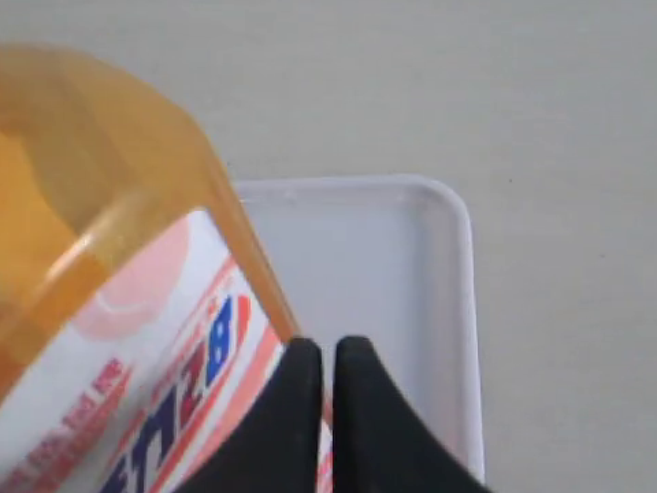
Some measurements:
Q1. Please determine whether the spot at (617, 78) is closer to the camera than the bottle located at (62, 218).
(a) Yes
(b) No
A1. b

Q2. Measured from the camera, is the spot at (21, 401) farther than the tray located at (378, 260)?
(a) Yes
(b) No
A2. b

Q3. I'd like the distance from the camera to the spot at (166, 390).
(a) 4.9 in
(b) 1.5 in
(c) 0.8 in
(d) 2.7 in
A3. a

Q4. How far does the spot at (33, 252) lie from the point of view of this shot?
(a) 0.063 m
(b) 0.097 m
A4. b

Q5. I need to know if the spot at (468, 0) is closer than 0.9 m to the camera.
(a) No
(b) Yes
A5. b

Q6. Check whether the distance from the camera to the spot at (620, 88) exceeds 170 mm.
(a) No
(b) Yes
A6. b

